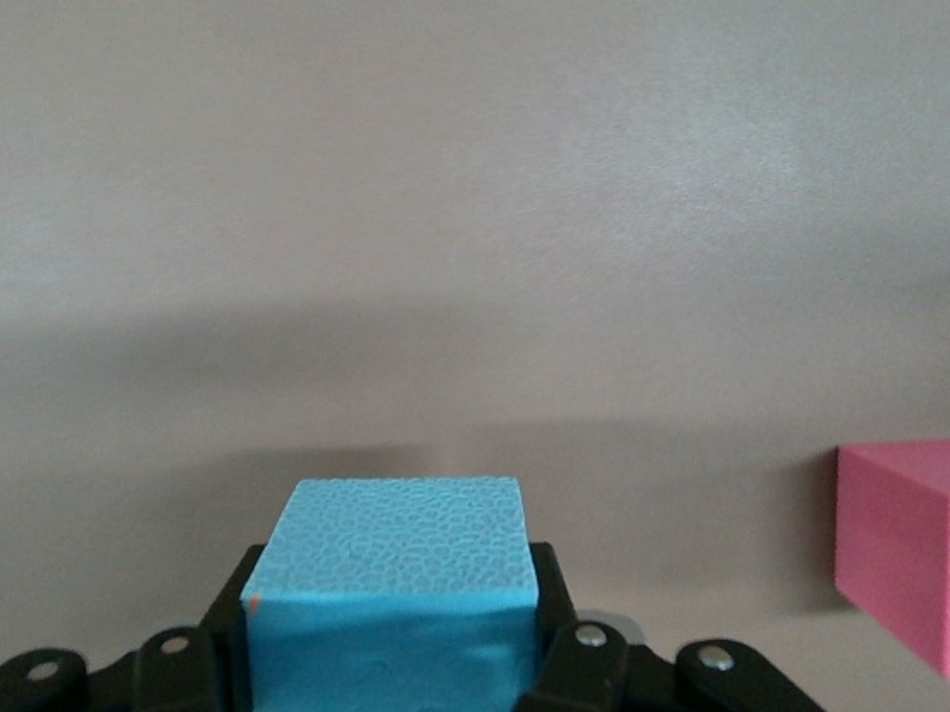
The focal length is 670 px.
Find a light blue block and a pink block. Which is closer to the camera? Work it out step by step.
Light blue block: at (389, 595), depth: about 12.3 cm
Pink block: at (912, 561), depth: about 21.5 cm
Depths: 12.3 < 21.5
Closer: light blue block
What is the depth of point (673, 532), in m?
0.260
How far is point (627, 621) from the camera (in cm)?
26.4
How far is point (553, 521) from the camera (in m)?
0.261
